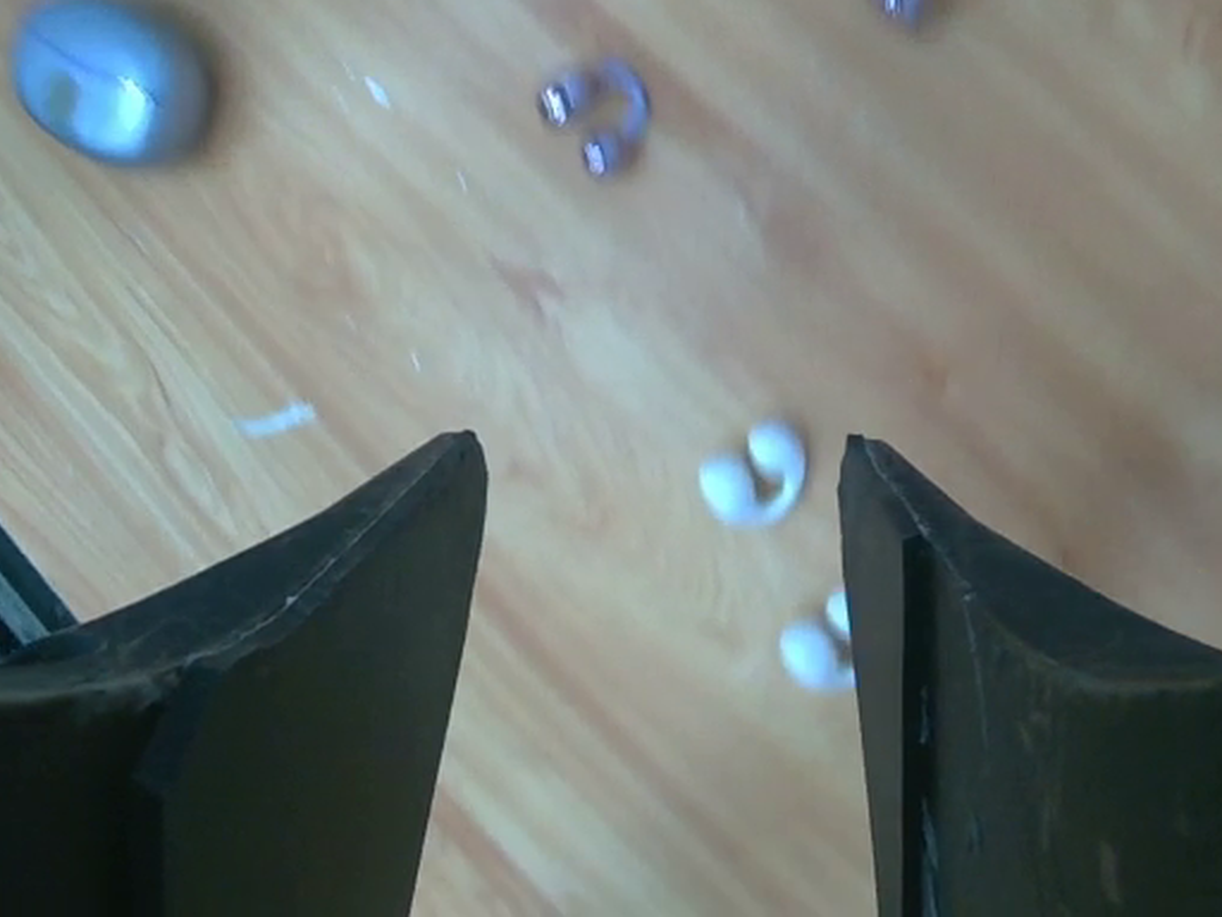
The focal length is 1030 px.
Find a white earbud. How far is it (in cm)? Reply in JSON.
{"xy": [772, 462], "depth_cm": 26.0}
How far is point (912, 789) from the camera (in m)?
0.09
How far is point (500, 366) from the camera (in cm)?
29.1
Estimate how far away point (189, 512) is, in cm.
33.0
